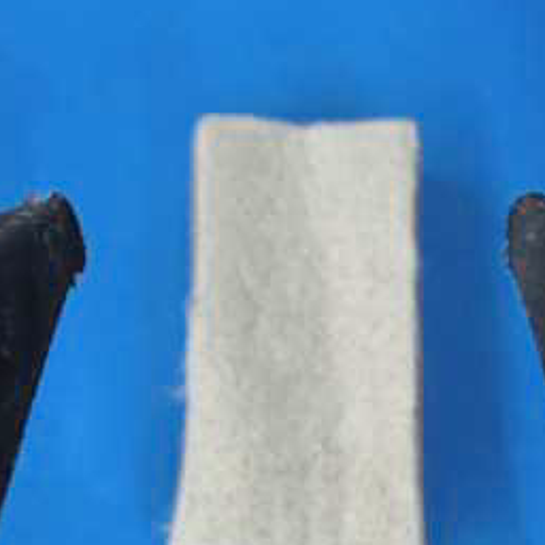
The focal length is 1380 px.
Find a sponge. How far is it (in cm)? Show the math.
Position in the image: (301, 471)
Endpoints: (188, 353), (418, 353)
Size in the image = 418 − 188 = 230 px
Physical size ≈ 5.4 cm
Distance from the camera = focal length × physical size ÷ size in the image = 1380 × 5.4 ÷ 230 = 32.4 cm
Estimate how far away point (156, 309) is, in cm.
34.5
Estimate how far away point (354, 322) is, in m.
0.328
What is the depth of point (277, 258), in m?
0.332
